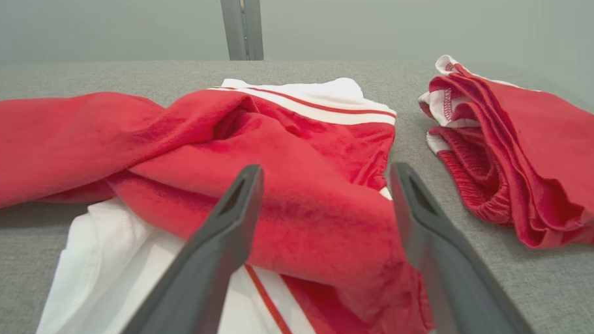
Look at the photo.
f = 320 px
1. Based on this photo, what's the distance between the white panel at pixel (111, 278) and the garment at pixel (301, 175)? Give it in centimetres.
Best guess: 11.1 centimetres.
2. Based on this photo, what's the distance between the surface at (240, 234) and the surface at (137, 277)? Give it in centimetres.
Best guess: 11.9 centimetres.
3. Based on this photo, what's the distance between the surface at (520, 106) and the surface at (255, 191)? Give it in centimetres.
Best guess: 22.4 centimetres.
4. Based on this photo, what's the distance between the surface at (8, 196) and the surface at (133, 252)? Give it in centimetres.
Best guess: 7.3 centimetres.
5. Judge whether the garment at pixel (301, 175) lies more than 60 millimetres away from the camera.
yes
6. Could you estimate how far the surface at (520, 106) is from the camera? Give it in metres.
0.224 metres from the camera.
